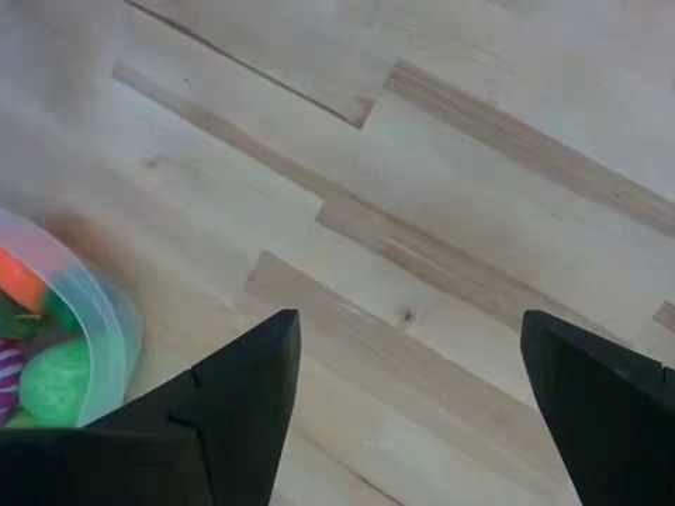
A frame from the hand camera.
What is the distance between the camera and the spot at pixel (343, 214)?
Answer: 26.2 centimeters
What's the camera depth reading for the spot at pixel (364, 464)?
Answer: 27.7 centimeters
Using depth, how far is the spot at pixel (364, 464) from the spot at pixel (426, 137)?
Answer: 19.7 centimeters
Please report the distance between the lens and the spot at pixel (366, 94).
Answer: 25.1 centimeters
